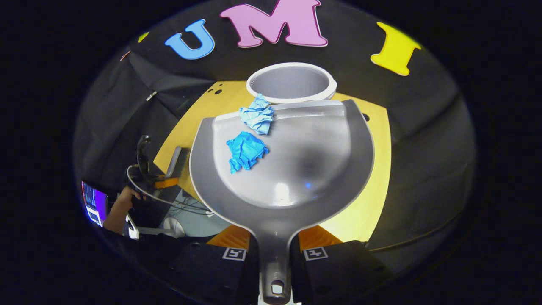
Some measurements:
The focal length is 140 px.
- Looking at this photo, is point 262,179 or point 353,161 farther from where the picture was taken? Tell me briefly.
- Of the pair point 262,179 and point 353,161, the one farther out is point 262,179.
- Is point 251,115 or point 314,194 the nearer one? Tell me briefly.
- Of point 251,115 and point 314,194, the shallower in depth is point 314,194.
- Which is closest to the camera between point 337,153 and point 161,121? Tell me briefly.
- The nearer to the camera, of point 337,153 and point 161,121, is point 337,153.
